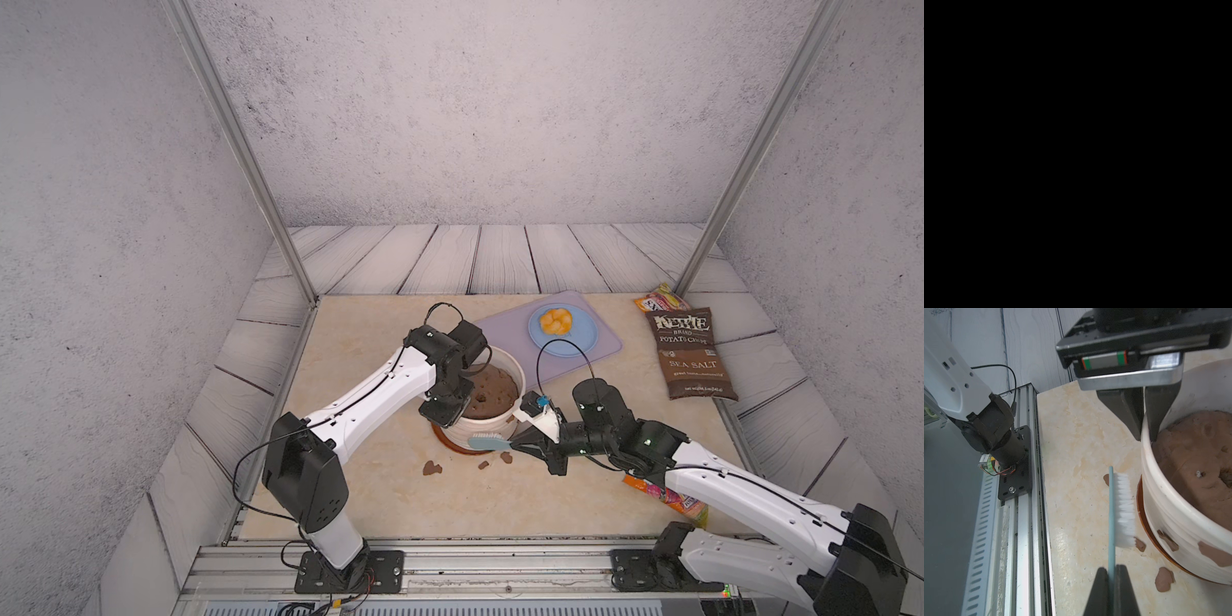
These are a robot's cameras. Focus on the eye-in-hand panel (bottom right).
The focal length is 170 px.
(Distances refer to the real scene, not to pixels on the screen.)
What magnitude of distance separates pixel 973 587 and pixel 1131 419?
1.155 feet

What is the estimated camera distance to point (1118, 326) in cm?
9.9

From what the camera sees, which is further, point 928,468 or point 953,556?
point 928,468

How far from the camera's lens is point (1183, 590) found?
202 millimetres

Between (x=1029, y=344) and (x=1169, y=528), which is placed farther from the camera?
(x=1029, y=344)

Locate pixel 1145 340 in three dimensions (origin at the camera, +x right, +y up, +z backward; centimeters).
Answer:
(3.8, 6.3, -9.3)

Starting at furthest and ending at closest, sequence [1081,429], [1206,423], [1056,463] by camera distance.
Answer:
1. [1081,429]
2. [1056,463]
3. [1206,423]

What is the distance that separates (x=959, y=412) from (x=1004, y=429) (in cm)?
7.6

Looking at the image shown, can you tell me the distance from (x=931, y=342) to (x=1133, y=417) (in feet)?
0.93

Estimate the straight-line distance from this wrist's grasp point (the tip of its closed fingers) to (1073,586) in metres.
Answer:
0.20

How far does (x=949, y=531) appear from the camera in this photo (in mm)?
389

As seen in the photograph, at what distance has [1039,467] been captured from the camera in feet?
1.38

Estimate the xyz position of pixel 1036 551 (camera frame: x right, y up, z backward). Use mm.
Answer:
(-68, -143, -307)

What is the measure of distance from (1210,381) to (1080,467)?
0.860ft

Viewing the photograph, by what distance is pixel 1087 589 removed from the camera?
24.7 cm

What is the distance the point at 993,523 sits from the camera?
1.194 feet

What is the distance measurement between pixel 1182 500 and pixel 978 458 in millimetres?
502

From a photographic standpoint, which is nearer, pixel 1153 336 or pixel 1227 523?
pixel 1153 336

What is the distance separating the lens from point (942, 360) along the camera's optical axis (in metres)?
0.28

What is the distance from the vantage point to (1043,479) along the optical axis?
394mm

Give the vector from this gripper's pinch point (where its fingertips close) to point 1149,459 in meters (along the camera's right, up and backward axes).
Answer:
(0.036, 0.056, -0.029)

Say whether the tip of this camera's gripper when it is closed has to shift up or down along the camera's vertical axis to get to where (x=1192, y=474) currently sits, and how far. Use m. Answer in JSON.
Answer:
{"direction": "up", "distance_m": 0.042}

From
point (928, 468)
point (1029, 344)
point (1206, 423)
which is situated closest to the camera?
point (1206, 423)

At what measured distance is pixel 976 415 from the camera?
1.076 ft

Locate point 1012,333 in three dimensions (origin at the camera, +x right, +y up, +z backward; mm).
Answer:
(-201, 380, -608)

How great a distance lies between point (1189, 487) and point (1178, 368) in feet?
0.33

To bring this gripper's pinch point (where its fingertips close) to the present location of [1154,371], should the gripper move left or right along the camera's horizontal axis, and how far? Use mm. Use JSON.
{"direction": "right", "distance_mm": 28}
